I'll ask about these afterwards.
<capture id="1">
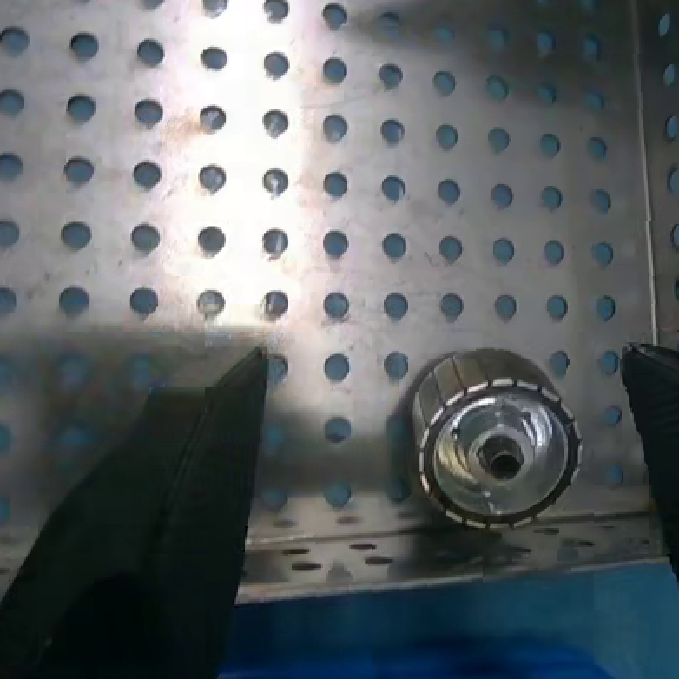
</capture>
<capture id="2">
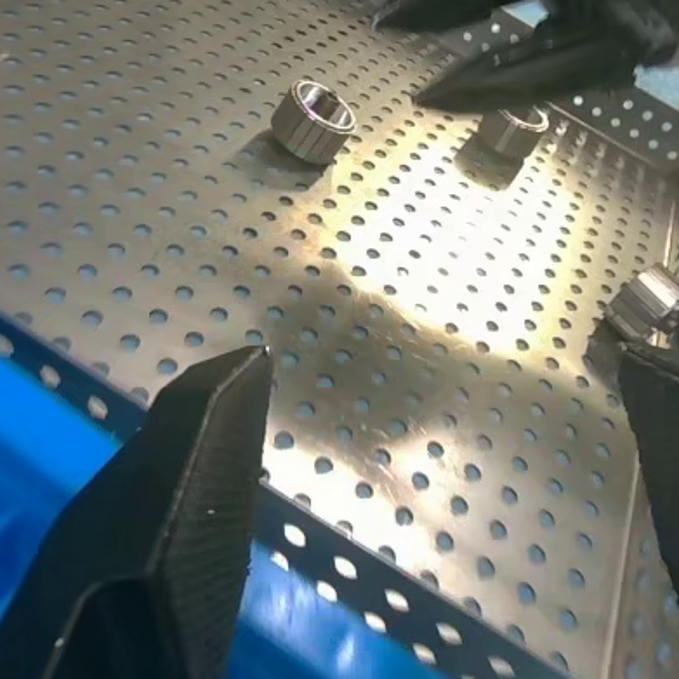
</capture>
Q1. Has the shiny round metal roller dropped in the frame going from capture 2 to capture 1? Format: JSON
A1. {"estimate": "yes"}

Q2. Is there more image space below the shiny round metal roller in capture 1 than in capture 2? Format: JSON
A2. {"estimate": "no"}

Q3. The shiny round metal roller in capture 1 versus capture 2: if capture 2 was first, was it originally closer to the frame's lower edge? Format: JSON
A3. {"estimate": "no"}

